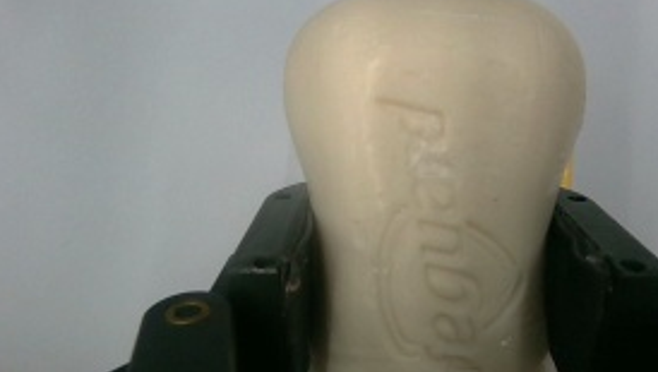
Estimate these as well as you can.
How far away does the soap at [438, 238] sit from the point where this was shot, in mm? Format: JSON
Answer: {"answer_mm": 67}
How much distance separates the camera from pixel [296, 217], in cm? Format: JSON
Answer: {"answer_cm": 8.1}
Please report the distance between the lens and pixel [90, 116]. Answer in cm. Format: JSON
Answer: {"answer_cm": 22.7}
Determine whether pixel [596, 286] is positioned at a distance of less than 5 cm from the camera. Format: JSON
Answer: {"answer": false}
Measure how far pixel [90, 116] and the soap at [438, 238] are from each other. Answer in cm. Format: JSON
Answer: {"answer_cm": 19.9}
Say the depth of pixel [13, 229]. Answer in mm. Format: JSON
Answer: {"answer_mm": 221}
